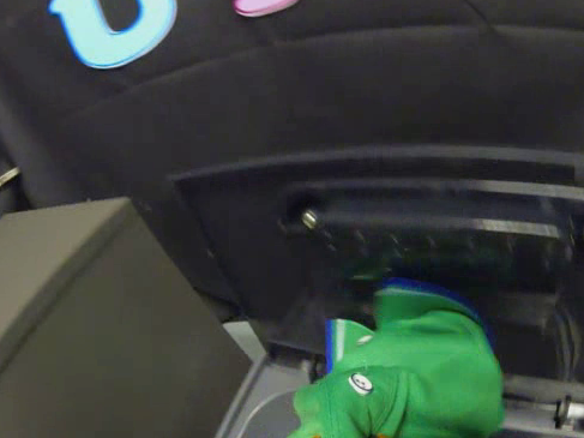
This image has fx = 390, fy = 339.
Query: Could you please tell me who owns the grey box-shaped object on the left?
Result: I'm sorry, but the photo can't tell me who owns it.
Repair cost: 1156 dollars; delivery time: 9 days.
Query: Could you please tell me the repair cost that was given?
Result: 1156 dollars.
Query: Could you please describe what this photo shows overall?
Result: A crumpled green item with blue edging lies in front of a dark, shiny panel at the bottom of the photo. A plain grey, box-shaped object stands on the left. Behind them is a dark surface with parts of colourful shapes showing at the top.
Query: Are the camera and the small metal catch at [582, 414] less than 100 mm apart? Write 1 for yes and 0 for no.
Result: 0
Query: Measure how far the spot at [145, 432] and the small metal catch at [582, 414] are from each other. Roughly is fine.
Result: 402 mm.
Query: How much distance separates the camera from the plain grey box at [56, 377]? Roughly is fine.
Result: 224 mm.
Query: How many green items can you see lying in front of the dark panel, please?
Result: There is one green item there.
